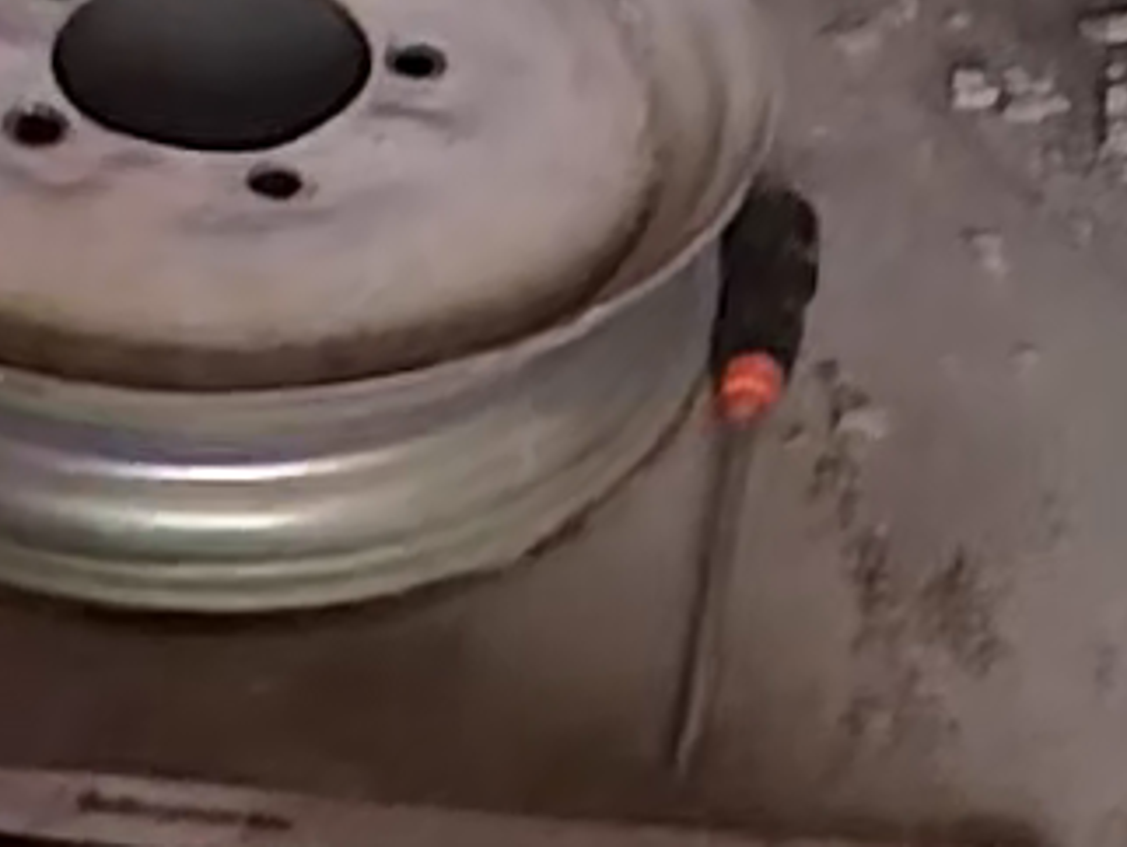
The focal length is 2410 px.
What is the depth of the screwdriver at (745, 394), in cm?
77.7
